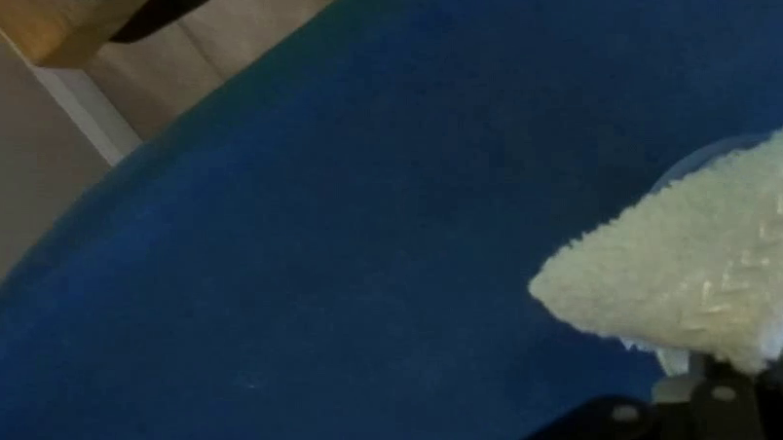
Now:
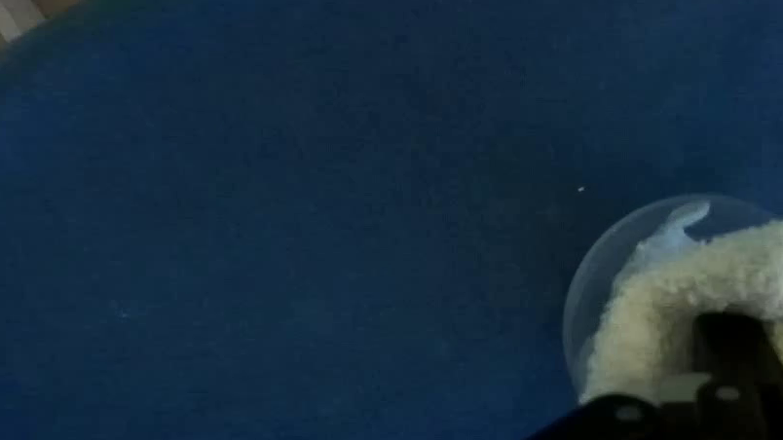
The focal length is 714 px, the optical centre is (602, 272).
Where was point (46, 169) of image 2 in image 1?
[178, 261]
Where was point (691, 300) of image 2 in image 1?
moved
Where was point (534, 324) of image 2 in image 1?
[627, 359]
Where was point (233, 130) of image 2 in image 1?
[338, 208]
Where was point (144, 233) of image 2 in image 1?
[266, 309]
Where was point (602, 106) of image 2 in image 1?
[671, 146]
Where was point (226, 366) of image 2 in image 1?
[346, 425]
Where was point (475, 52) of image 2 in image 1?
[549, 111]
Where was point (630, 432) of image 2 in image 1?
on the gripper
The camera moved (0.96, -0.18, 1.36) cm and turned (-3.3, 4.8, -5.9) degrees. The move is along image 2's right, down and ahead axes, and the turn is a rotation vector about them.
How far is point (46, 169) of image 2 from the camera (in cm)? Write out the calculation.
Match in image 1: (178, 261)
Lens distortion: small
With the camera's turn undone = (178, 261) rotated by (3.3, -4.8, 5.9) degrees = (96, 169)
Disparity in x = 96 - 46 = 50 px
Pixels from centre = 96 - 602 = -506 px
Depth = (focal length * move right - pixels from centre * move ahead) / disparity = (714 * 0.96 - (-506) * 1.36) / 50 = (685.44 - (-688.16)) / 50 = 1373.6 / 50 = 27.5 cm
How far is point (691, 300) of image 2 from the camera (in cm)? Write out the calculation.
Match in image 1: it moved, so can't triangulate
Depth by eye ≈ 17.1 cm
